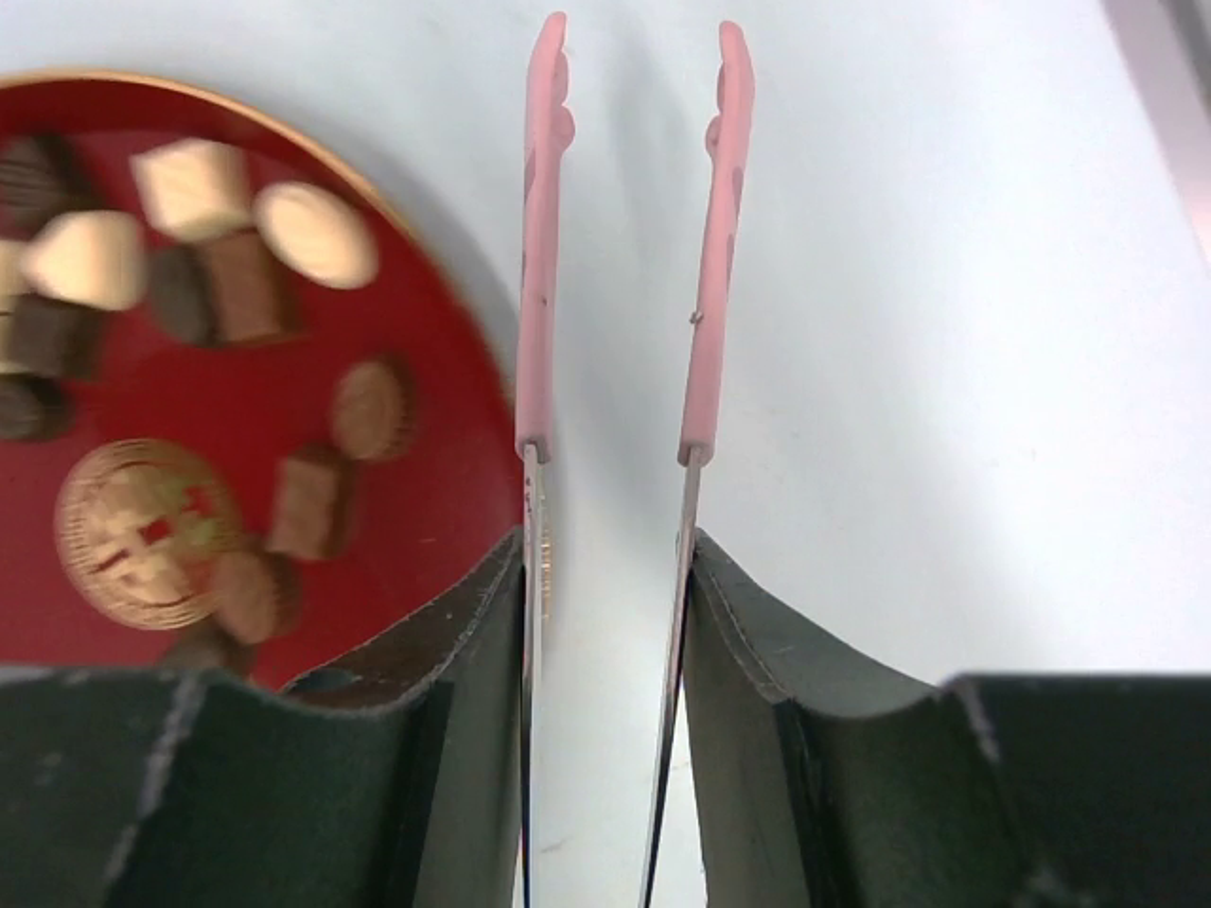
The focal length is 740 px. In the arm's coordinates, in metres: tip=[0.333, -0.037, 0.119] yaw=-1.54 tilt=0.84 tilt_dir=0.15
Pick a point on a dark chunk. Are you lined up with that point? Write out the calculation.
Dark chunk: pixel (250, 301)
Where the gripper would land if lowered straight down: (653, 495)
Error right in the picture ≈ -0.125 m
Error up in the picture ≈ 0.064 m
Picture right, in the arm's axes = (cos(yaw), sin(yaw)) = (cos(-1.54), sin(-1.54)) = (0.031, -1.000)
Picture up, in the arm's axes = (-sin(yaw), cos(yaw)) = (1.000, 0.031)
Move = error right × picture right + error up × picture up = -0.125 × (0.031, -1.000) + 0.064 × (1.000, 0.031) = (0.060, 0.127) m
Target = tip + move = (0.333, -0.037) + (0.060, 0.127) = (0.393, 0.090) m
Distance to move = √(0.060² + 0.127²) = 0.140 m
Lined up (within 0.02 m)? 0.140 ≥ 0.02, so no
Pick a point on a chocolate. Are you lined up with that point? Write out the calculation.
Chocolate: pixel (313, 500)
Where the gripper would land if lowered straight down: (653, 495)
Error right in the picture ≈ -0.108 m
Error up in the picture ≈ -0.001 m
Picture right, in the arm's axes = (cos(yaw), sin(yaw)) = (cos(-1.54), sin(-1.54)) = (0.031, -1.000)
Picture up, in the arm's axes = (-sin(yaw), cos(yaw)) = (1.000, 0.031)
Move = error right × picture right + error up × picture up = -0.108 × (0.031, -1.000) + (-0.001) × (1.000, 0.031) = (-0.004, 0.108) m
Target = tip + move = (0.333, -0.037) + (-0.004, 0.108) = (0.329, 0.071) m
Distance to move = √((-0.004)² + 0.108²) = 0.108 m
Lined up (within 0.02 m)? 0.108 ≥ 0.02, so no
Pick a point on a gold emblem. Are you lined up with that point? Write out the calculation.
Gold emblem: pixel (144, 519)
Where the gripper would land if lowered straight down: (653, 495)
Error right in the picture ≈ -0.182 m
Error up in the picture ≈ -0.009 m
Picture right, in the arm's axes = (cos(yaw), sin(yaw)) = (cos(-1.54), sin(-1.54)) = (0.031, -1.000)
Picture up, in the arm's axes = (-sin(yaw), cos(yaw)) = (1.000, 0.031)
Move = error right × picture right + error up × picture up = -0.182 × (0.031, -1.000) + (-0.009) × (1.000, 0.031) = (-0.015, 0.182) m
Target = tip + move = (0.333, -0.037) + (-0.015, 0.182) = (0.318, 0.145) m
Distance to move = √((-0.015)² + 0.182²) = 0.183 m
Lined up (within 0.02 m)? 0.183 ≥ 0.02, so no
